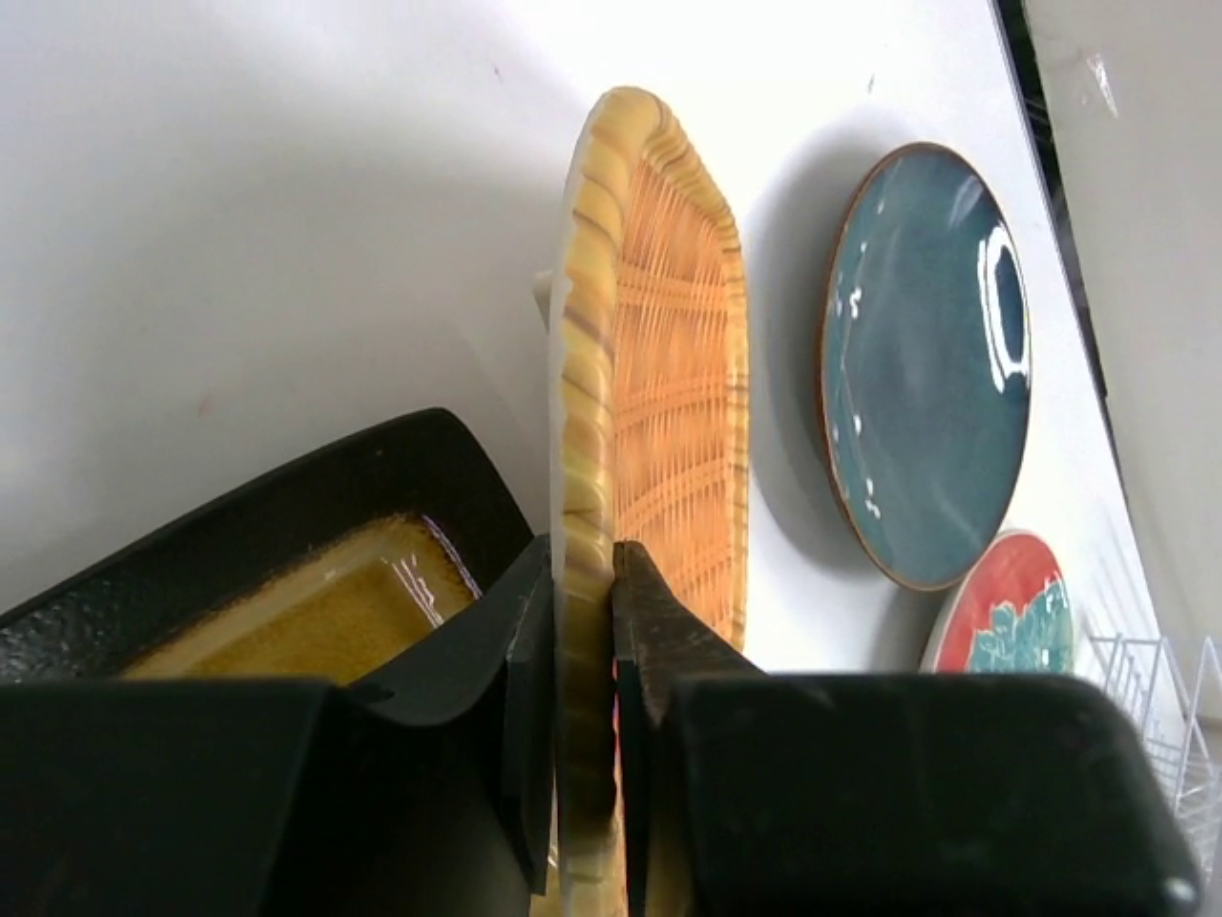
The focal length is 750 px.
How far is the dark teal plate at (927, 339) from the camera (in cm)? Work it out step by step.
Physical size ≈ 21.3 cm
Edge pixels: (925, 144), (925, 589)
Size in the image = 589 - 144 = 445 px
Distance = focal length × physical size / size in the image = 750 × 21.3 / 445 = 35.9 cm
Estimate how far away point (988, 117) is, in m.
0.445
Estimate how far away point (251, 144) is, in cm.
18.5
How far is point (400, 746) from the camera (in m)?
0.045
